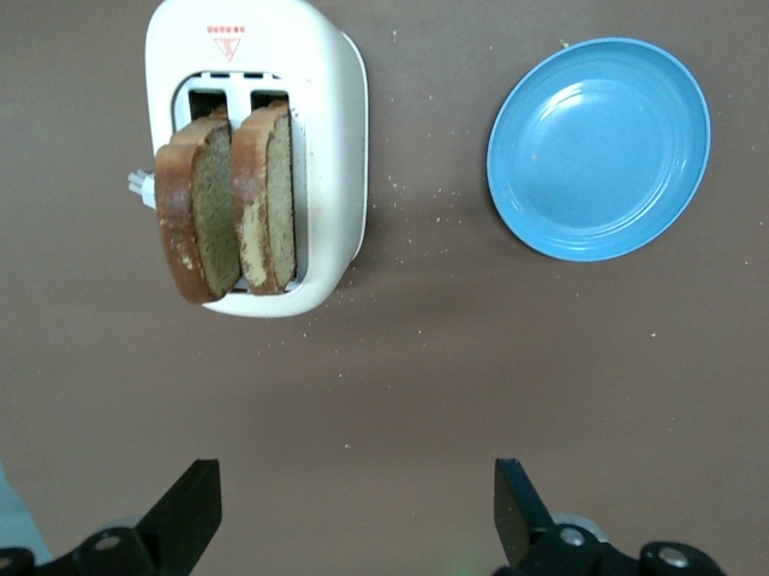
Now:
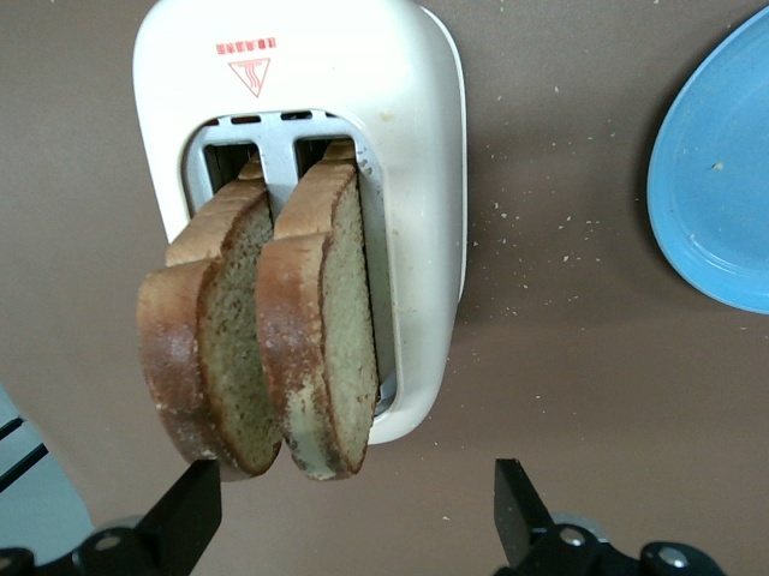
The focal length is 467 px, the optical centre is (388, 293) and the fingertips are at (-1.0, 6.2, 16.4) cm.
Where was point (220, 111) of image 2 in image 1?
[204, 67]
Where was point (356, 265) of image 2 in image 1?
[285, 170]
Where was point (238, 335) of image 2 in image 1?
[209, 198]
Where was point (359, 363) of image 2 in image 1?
[284, 231]
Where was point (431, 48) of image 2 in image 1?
[340, 49]
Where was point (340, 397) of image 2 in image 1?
[273, 232]
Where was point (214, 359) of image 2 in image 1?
[197, 201]
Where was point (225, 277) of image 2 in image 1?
[205, 159]
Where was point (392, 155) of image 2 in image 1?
[311, 104]
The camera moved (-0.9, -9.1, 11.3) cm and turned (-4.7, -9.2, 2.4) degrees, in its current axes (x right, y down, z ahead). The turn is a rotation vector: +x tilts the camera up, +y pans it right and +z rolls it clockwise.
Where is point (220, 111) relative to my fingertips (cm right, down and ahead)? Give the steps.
In image 1: (204, 67)
Lens distortion: small
Corrected for the turn = (204, 67) rotated by (4.7, 9.2, -2.4) degrees = (271, 37)
Parallax in y = 37 - 111 = -74 px
Pixels from centre = 37 - 293 = -256 px
Depth = (focal length * move down - pixels from centre * move ahead) / parallax = (467 * (-9.1) - (-256) * 11.3) / (-74) = (-4249.7 - (-2892.8)) / (-74) = -1356.9 / (-74) = 18.3 cm
Right of the camera = (x - centre x) * depth / focal length = (220 - 388) * 18.3 / 467 = -6.6 cm
Down from the camera = (y - centre y) * depth / focal length = (111 - 293) * 18.3 / 467 = -7.1 cm
From the fingertips = (right, down, depth) - fingertips = (-6.6, -7.1, 18.3) - (-1.0, 6.2, 16.4) = (-5.6, -13.3, 1.9) cm
Is that point where the fingertips would close? no
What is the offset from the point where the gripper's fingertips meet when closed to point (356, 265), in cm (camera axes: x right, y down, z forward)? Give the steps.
In image 1: (285, 170)
Lens distortion: small
Corrected for the turn = (285, 170) rotated by (4.7, 9.2, -2.4) degrees = (354, 134)
Parallax in y = 134 - 265 = -131 px
Pixels from centre = 134 - 293 = -159 px
Depth = (focal length * move down - pixels from centre * move ahead) / parallax = (467 * (-9.1) - (-159) * 11.3) / (-131) = (-4249.7 - (-1796.7)) / (-131) = -2453 / (-131) = 18.7 cm
Right of the camera = (x - centre x) * depth / focal length = (356 - 388) * 18.7 / 467 = -1.3 cm
Down from the camera = (y - centre y) * depth / focal length = (265 - 293) * 18.7 / 467 = -1.1 cm
From the fingertips = (right, down, depth) - fingertips = (-1.3, -1.1, 18.7) - (-1.0, 6.2, 16.4) = (-0.3, -7.3, 2.3) cm
Is that point where the fingertips would close? no
